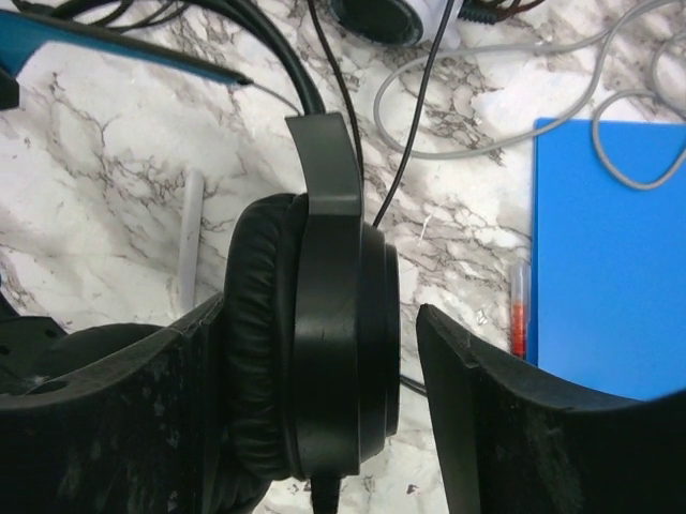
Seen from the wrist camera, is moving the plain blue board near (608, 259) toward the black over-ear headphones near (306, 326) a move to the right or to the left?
left
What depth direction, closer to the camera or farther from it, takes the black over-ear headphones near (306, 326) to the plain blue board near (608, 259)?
farther
